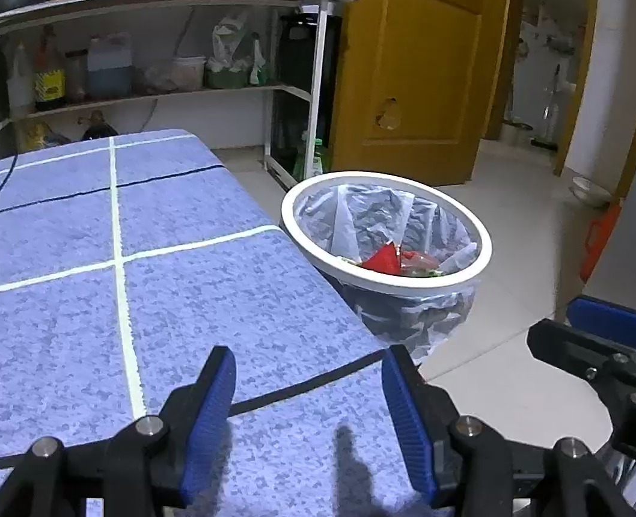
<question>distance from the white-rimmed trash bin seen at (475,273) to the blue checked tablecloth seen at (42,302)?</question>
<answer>About 37.0 cm.</answer>
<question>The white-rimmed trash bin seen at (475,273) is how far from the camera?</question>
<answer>About 33.5 cm.</answer>
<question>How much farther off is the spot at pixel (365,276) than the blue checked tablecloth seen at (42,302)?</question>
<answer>About 11.1 cm.</answer>
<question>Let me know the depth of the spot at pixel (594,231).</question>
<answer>About 99.3 cm.</answer>
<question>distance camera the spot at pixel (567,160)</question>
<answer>About 211.0 cm.</answer>
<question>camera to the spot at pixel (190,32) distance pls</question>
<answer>About 112.0 cm.</answer>
